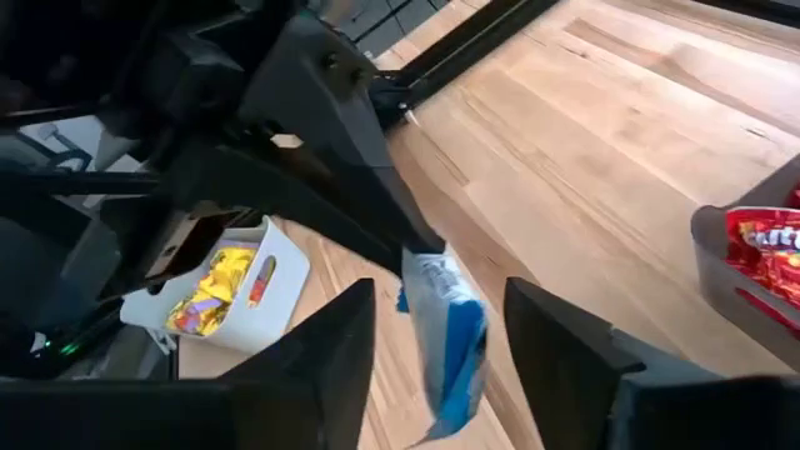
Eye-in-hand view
Is the fingertip distance to the blue packet shorter than 0.033 meters?
Yes
